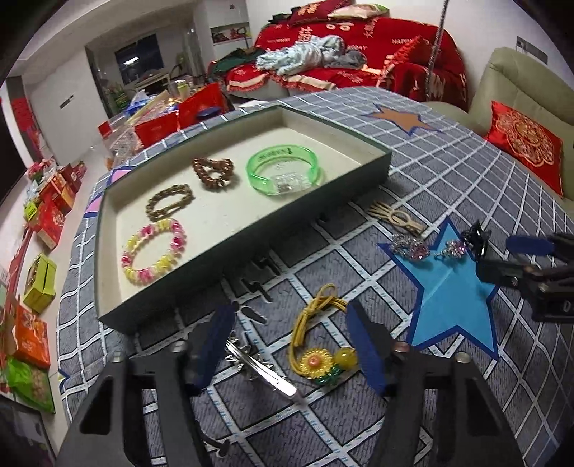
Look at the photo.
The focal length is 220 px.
farther from camera: the dark green tray @ [222, 248] than the sunflower @ [318, 359]? Write 1 for yes and 0 for no.
1

Find the depth of the silver clip @ [262, 370].
11 centimeters

Which is the more faraway one, the spot at [275, 380] or the spot at [348, 66]?
the spot at [348, 66]

Distance, the dark green tray @ [222, 248] to the sunflower @ [318, 359]?
9 centimeters

From this vantage point, how far off is the spot at [251, 335]?
13 centimeters

